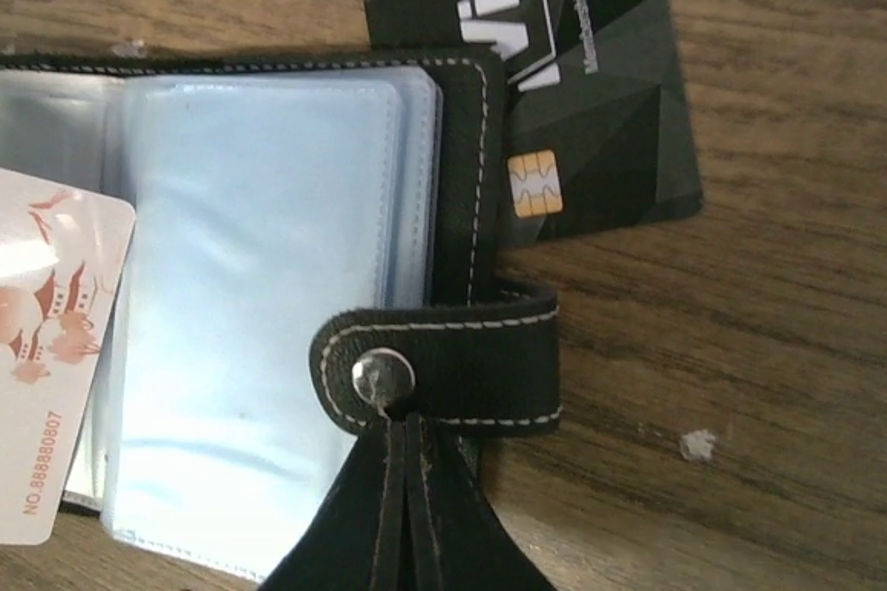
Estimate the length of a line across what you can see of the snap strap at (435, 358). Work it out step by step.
Physical size ≈ 3.8 cm
Edges: (311, 362), (558, 356)
Size in the image = √((558 − 311)² + (362 − 356)²) = 247 px
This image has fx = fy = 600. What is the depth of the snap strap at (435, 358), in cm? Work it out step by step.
Distance = focal length × physical size / size in the image = 600 × 3.8 / 247 = 9.2 cm
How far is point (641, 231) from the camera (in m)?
0.10
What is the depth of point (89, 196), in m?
0.12
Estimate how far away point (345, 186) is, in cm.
10.6
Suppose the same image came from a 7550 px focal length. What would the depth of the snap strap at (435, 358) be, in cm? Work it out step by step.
Distance = focal length × physical size / size in the image = 7550 × 3.8 / 247 = 116.2 cm
